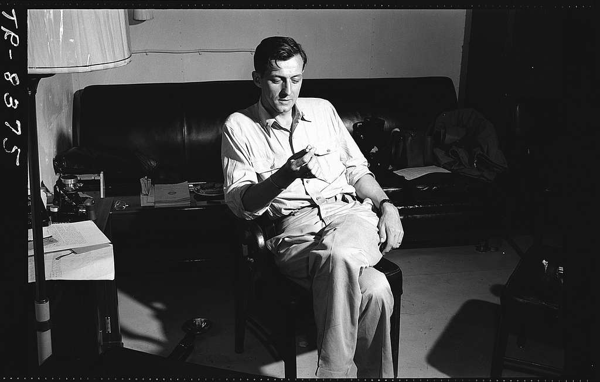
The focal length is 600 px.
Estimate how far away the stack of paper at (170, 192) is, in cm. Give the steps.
Endpoints: (153, 194), (190, 194)
Actual size ≈ 19.1 cm
Apparent size = 190 − 153 = 37 px
Distance = focal length × actual size ÷ apparent size = 600 × 19.1 ÷ 37 = 309.7 cm
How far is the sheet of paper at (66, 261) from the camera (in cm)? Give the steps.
Endpoints: (27, 264), (114, 261)
Actual size ≈ 25.8 cm
Apparent size = √((114 − 27)² + (264 − 261)²) = 87 px
Distance = focal length × actual size ÷ apparent size = 600 × 25.8 ÷ 87 = 177.9 cm
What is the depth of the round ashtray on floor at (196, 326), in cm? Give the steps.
Endpoints: (182, 326), (210, 326)
Actual size ≈ 12.7 cm
Apparent size = 210 − 182 = 28 px
Distance = focal length × actual size ÷ apparent size = 600 × 12.7 ÷ 28 = 272.1 cm
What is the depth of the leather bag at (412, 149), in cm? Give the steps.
Endpoints: (391, 149), (431, 149)
Actual size ≈ 24.6 cm
Apparent size = 431 − 391 = 40 px
Distance = focal length × actual size ÷ apparent size = 600 × 24.6 ÷ 40 = 369.0 cm
